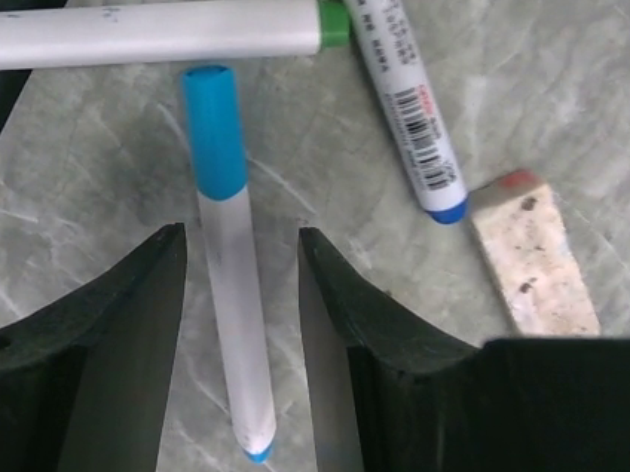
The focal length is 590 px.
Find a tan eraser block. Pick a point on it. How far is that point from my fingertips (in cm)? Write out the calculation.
Where the fingertips would meet: pixel (238, 238), depth ≈ 14.9 cm
Tan eraser block: pixel (517, 220), depth ≈ 14.5 cm
Ahead = object depth − fingertip depth = 14.5 − 14.9 = -0.4 cm
Right of the fingertips ≈ 7.0 cm
Down from the fingertips ≈ -0.5 cm
Distance = √(ahead² + right² + down²) = √((-0.4)² + 7.0² + (-0.5)²) = 7.0 cm
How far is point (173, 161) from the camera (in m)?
0.149
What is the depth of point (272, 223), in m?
0.157
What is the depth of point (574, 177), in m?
0.153
